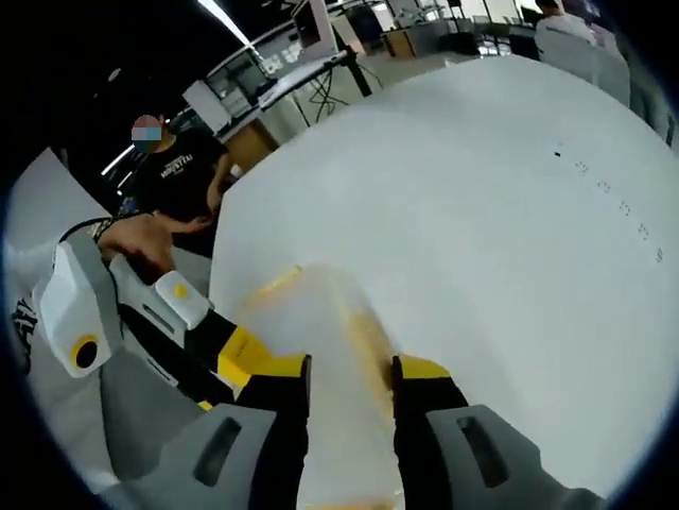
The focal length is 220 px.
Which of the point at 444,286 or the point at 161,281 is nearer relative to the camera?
the point at 161,281

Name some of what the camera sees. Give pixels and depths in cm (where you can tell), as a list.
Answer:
- yellow latch (366,335)
- black shirt (179,169)
- container (319,318): 22.6 cm

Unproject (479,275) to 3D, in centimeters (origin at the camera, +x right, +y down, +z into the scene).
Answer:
(11.6, 1.5, 17.6)

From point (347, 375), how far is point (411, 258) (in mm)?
126

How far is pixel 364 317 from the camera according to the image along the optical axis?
0.206 meters

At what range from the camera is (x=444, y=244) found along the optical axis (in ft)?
0.676

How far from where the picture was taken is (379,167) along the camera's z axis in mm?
310

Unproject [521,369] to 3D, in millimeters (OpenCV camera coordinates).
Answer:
(135, 86, 120)

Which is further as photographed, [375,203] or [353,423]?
[375,203]

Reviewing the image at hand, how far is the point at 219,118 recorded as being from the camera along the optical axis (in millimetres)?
3459

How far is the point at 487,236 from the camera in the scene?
7.41 inches

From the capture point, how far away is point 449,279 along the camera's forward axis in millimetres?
187

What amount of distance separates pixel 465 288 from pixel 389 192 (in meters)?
0.154

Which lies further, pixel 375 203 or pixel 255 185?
pixel 255 185

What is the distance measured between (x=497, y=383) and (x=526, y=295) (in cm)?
7.7

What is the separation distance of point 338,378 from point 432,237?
0.537ft

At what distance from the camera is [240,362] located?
0.091 meters

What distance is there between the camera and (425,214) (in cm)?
23.3
